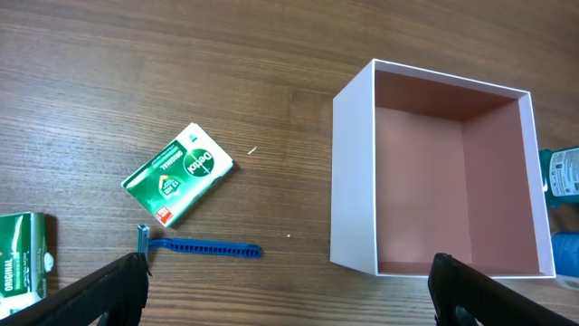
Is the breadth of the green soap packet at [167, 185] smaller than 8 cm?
yep

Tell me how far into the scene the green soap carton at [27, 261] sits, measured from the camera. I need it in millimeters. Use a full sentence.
The green soap carton at [27, 261] is at a depth of 231 mm.

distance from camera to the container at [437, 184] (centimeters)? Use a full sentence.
From where the picture was taken, the container at [437, 184] is about 36.7 cm away.

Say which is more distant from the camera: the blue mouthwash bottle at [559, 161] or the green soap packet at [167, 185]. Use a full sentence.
Of the blue mouthwash bottle at [559, 161] and the green soap packet at [167, 185], the more distant from the viewpoint is the blue mouthwash bottle.

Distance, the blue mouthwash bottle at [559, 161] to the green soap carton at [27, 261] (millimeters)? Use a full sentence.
Measured in 3D, the distance from the blue mouthwash bottle at [559, 161] to the green soap carton at [27, 261] is 561 mm.

